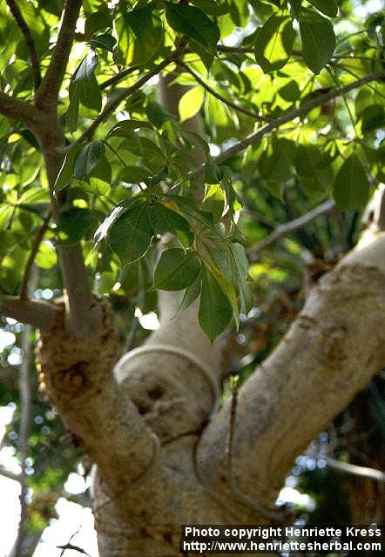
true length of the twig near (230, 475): 25 centimeters.
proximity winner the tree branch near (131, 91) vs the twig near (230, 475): The tree branch.
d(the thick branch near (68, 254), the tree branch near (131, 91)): 32 centimeters.
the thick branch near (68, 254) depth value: 180 centimeters.
